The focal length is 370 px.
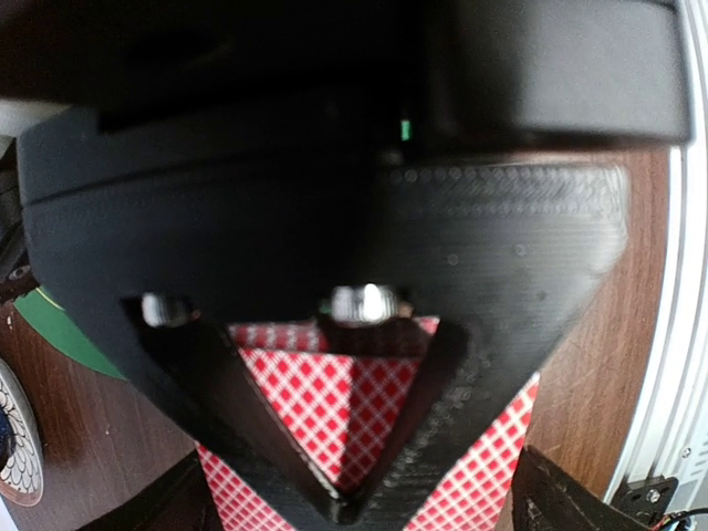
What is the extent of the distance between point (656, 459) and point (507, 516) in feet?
0.45

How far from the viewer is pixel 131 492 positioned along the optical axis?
24.8 centimetres

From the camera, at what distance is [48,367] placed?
23.4cm

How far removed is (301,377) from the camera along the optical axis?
6.6cm

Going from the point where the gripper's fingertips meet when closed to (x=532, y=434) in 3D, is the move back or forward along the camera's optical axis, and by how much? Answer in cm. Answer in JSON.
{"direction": "forward", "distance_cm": 12.6}

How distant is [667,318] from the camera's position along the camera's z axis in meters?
0.20

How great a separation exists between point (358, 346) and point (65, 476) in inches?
15.80

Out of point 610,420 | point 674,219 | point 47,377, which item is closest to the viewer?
point 674,219

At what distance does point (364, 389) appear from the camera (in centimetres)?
6.5

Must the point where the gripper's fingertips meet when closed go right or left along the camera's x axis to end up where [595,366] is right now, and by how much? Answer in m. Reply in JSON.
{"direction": "right", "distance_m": 0.153}

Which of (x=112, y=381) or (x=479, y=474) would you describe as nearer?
(x=479, y=474)

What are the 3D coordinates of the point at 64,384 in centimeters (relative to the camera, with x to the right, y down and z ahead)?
(-25.2, 9.0, 23.5)

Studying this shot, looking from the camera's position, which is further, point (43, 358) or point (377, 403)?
point (43, 358)

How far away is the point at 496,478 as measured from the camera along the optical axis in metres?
0.07

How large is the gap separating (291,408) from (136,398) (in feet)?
0.77

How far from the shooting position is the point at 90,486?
0.25 meters

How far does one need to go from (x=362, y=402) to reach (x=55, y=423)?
0.35 metres

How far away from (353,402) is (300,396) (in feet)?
0.03

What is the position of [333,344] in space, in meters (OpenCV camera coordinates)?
(-0.005, 0.012, 0.065)

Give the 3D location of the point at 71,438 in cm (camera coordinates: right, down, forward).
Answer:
(-26.6, 14.7, 24.4)

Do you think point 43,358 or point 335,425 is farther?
point 43,358

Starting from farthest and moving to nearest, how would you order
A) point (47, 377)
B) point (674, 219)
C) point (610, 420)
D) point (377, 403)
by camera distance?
point (47, 377), point (610, 420), point (674, 219), point (377, 403)

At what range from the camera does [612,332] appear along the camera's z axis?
0.675ft

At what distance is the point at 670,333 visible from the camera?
0.664 feet

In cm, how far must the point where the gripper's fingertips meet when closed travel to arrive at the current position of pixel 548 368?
16.6

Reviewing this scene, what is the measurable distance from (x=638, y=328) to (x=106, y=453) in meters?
0.43

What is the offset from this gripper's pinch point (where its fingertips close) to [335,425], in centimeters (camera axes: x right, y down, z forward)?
(-0.6, -2.5, -2.6)
